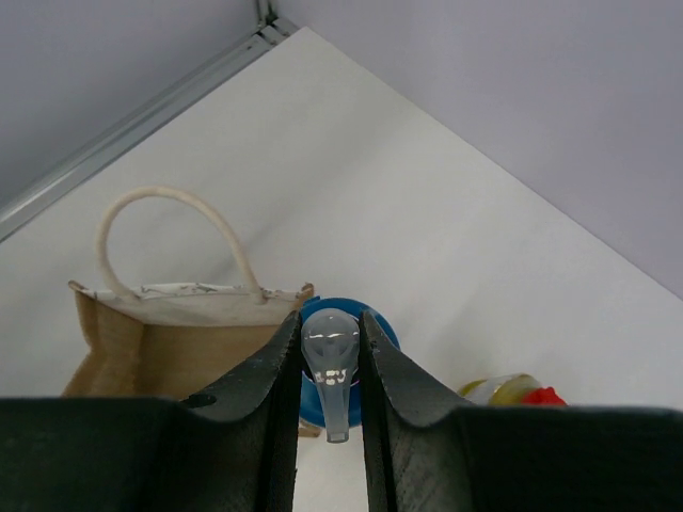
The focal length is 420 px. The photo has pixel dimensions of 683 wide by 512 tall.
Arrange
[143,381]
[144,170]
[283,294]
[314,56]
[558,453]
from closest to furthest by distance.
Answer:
[558,453] → [283,294] → [143,381] → [144,170] → [314,56]

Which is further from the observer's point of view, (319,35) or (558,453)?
(319,35)

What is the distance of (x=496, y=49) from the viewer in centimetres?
47.8

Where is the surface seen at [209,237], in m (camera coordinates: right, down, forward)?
(-0.175, -0.030, 0.556)

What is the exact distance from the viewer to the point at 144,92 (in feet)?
2.218

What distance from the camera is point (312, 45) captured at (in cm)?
69.0

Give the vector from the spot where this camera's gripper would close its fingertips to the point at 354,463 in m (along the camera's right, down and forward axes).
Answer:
(0.005, 0.006, -0.096)

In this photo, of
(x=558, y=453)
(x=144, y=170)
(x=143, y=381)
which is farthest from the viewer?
(x=144, y=170)

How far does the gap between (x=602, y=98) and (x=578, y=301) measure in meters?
0.250

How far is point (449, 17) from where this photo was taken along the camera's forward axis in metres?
0.493

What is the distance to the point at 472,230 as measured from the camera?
57.2cm

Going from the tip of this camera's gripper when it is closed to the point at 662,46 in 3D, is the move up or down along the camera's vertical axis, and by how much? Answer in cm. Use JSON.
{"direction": "up", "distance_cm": 20.6}

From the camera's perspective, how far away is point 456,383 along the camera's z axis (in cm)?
49.6

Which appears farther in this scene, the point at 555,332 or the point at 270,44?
the point at 270,44

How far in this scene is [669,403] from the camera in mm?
494

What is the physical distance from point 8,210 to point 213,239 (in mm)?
301

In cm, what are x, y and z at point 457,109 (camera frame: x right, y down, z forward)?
(16.4, -21.3, 59.0)

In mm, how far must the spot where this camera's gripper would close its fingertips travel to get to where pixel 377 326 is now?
27

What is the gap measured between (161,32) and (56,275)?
390mm

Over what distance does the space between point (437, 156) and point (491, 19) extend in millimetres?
196

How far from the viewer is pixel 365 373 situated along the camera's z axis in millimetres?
89

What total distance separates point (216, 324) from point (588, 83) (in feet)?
1.575

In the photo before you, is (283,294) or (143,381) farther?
(143,381)

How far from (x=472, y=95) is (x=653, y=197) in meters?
0.248

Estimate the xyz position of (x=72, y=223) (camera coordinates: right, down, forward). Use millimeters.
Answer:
(-362, -49, 557)

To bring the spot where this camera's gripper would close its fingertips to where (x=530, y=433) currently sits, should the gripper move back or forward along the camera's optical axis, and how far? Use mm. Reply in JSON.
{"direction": "back", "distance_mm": 116}

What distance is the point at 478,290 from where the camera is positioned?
54.0cm
